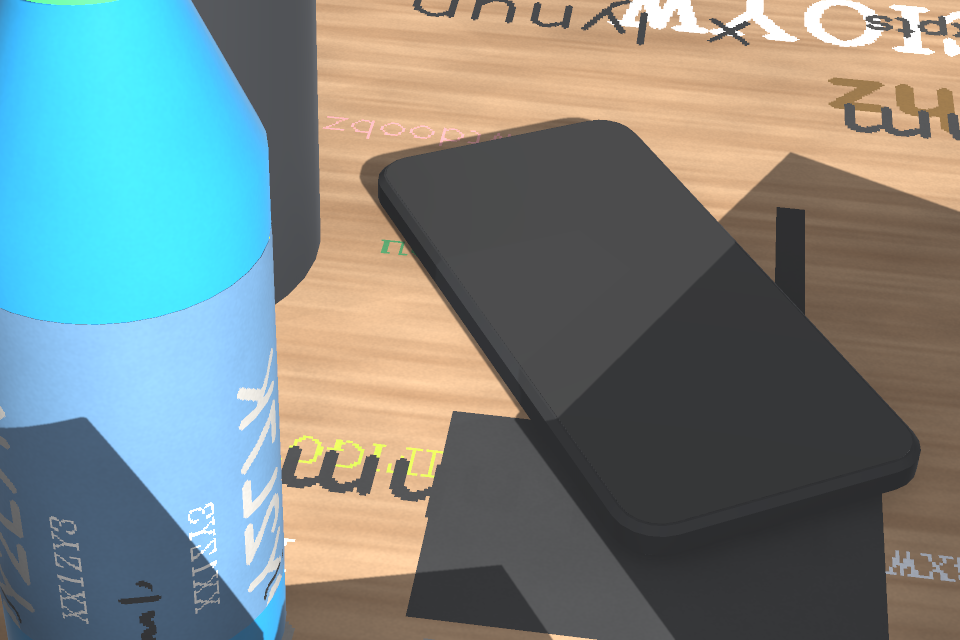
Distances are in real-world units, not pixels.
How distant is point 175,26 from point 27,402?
65 millimetres

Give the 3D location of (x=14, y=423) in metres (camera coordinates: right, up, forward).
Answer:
(-0.074, -0.017, 0.307)

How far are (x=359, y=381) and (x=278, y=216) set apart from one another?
0.04 meters

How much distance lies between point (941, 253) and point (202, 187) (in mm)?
242

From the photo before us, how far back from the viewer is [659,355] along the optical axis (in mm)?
422

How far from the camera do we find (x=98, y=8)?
273 mm

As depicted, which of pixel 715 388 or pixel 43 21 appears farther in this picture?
pixel 715 388

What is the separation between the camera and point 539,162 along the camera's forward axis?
48.4 centimetres

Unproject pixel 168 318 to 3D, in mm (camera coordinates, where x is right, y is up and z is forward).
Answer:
(-48, 0, 293)

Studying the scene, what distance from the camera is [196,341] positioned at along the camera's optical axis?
0.30 metres

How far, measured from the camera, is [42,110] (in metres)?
0.28

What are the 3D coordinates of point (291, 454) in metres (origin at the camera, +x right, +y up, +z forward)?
(-0.040, -0.028, 0.404)

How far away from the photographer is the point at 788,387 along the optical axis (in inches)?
16.33

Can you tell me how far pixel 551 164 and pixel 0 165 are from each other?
0.22 meters

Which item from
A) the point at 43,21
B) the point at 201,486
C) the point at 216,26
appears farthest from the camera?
the point at 216,26

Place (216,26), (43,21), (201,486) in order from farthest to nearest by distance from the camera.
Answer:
(216,26)
(201,486)
(43,21)

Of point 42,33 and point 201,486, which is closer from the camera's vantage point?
point 42,33

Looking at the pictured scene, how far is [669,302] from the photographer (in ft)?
1.44

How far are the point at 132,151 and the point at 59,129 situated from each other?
11 millimetres

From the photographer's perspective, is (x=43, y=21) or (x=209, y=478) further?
(x=209, y=478)

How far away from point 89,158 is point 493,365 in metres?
0.16

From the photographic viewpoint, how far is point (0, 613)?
1.197 feet

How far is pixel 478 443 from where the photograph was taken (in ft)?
1.34
